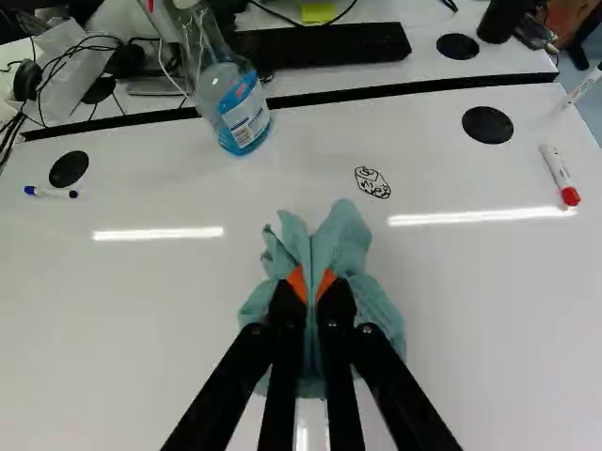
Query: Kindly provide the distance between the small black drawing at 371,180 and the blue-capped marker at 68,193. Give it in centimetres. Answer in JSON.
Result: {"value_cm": 57.7}
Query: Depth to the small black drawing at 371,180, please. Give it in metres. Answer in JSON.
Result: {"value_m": 0.392}
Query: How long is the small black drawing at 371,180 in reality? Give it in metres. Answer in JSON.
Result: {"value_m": 0.070}
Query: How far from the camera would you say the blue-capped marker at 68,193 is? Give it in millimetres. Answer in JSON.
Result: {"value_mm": 424}
